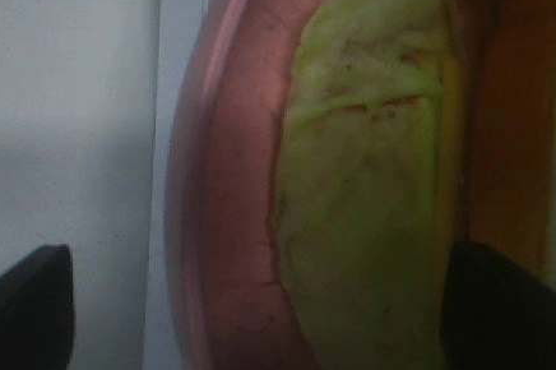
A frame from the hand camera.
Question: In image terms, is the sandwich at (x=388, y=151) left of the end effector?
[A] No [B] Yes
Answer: A

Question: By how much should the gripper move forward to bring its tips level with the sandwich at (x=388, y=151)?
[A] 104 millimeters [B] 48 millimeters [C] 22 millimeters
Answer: B

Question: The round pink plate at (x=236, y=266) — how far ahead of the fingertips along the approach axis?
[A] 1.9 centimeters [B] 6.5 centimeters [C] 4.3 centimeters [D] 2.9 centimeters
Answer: D

